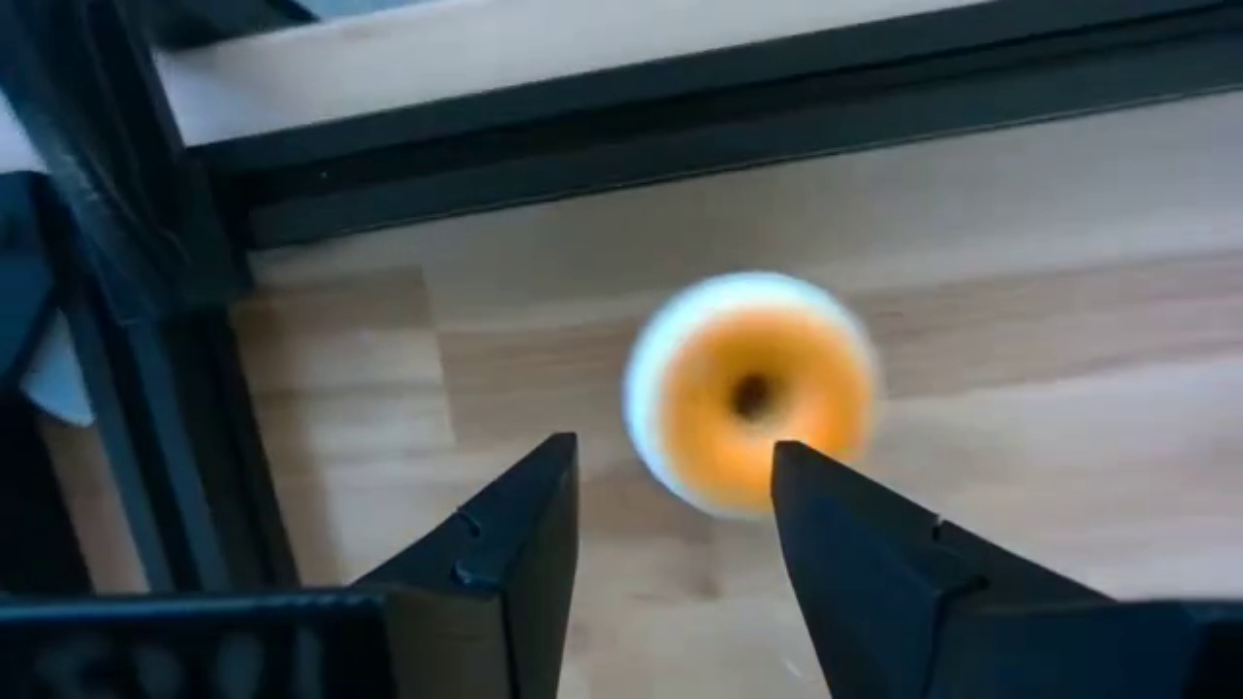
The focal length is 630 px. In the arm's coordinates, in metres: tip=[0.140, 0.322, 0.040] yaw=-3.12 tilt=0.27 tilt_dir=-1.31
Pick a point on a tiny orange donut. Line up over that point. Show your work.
Tiny orange donut: at (752, 397)
Going straight down, the gripper lands at: (681, 425)
Error right in the picture ≈ 0.017 m
Error up in the picture ≈ 0.006 m
Picture right, in the arm's axes = (cos(yaw), sin(yaw)) = (cos(-3.12), sin(-3.12)) = (-1.000, -0.022)
Picture up, in the arm's axes = (-sin(yaw), cos(yaw)) = (0.022, -1.000)
Move = error right × picture right + error up × picture up = 0.017 × (-1.000, -0.022) + 0.006 × (0.022, -1.000) = (-0.017, -0.006) m
Target = tip + move = (0.140, 0.322) + (-0.017, -0.006) = (0.123, 0.316) m
Length of the move = √((-0.017)² + (-0.006)²) = 0.018 m
Lined up before moving (within 0.02 m)? 0.018 < 0.02, so yes
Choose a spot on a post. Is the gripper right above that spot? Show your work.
Post: at (117, 329)
Going straight down, the gripper lands at: (681, 425)
Error right in the picture ≈ -0.140 m
Error up in the picture ≈ 0.021 m
Picture right, in the arm's axes = (cos(yaw), sin(yaw)) = (cos(-3.12), sin(-3.12)) = (-1.000, -0.022)
Picture up, in the arm's axes = (-sin(yaw), cos(yaw)) = (0.022, -1.000)
Move = error right × picture right + error up × picture up = -0.140 × (-1.000, -0.022) + 0.021 × (0.022, -1.000) = (0.140, -0.018) m
Target = tip + move = (0.140, 0.322) + (0.140, -0.018) = (0.280, 0.304) m
Length of the move = √(0.140² + (-0.018)²) = 0.141 m
Lined up (within 0.02 m)? 0.141 ≥ 0.02, so no
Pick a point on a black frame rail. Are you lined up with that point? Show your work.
Black frame rail: at (585, 156)
Going straight down, the gripper lands at: (681, 425)
Error right in the picture ≈ -0.024 m
Error up in the picture ≈ 0.064 m
Picture right, in the arm's axes = (cos(yaw), sin(yaw)) = (cos(-3.12), sin(-3.12)) = (-1.000, -0.022)
Picture up, in the arm's axes = (-sin(yaw), cos(yaw)) = (0.022, -1.000)
Move = error right × picture right + error up × picture up = -0.024 × (-1.000, -0.022) + 0.064 × (0.022, -1.000) = (0.025, -0.063) m
Target = tip + move = (0.140, 0.322) + (0.025, -0.063) = (0.165, 0.259) m
Length of the move = √(0.025² + (-0.063)²) = 0.068 m
Lined up (within 0.02 m)? 0.068 ≥ 0.02, so no
